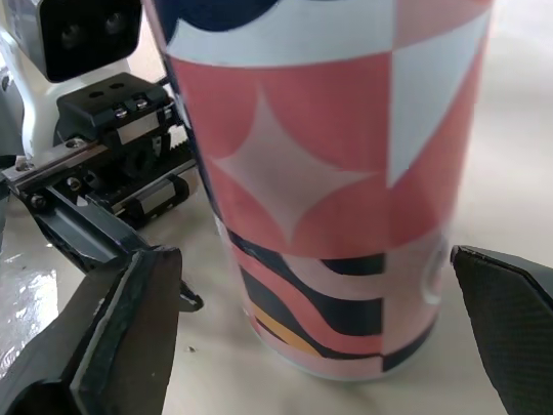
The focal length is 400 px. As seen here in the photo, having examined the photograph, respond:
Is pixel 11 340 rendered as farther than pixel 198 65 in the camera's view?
Yes

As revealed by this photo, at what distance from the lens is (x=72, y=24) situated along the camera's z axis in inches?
5.31

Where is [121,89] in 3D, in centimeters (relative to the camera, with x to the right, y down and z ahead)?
(-6.5, -4.9, 16.9)

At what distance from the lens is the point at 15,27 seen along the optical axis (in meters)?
0.138

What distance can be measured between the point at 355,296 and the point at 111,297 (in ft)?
0.175

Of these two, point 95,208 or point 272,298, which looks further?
point 95,208

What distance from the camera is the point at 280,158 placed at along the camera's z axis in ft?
0.232

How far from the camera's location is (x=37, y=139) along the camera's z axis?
0.173 metres

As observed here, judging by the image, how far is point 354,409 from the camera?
0.364 ft

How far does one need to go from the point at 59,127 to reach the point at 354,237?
14.6 cm

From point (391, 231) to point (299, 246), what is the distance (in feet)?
0.063

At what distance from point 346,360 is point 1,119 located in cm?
21.1

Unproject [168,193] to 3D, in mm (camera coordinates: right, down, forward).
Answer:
(-50, -6, 185)

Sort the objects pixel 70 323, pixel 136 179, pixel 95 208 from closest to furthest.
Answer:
pixel 70 323, pixel 95 208, pixel 136 179

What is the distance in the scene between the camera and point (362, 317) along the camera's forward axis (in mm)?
98

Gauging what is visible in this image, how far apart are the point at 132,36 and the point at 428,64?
0.130 m

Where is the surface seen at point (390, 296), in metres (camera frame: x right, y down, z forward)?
(0.027, 0.021, 0.095)

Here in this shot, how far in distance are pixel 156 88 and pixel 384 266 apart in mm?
130

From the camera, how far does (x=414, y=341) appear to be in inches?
4.54

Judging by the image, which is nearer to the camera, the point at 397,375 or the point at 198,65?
the point at 198,65

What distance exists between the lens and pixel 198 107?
7.3 centimetres

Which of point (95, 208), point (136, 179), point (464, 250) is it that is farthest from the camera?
point (136, 179)

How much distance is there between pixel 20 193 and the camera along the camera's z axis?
0.137 metres
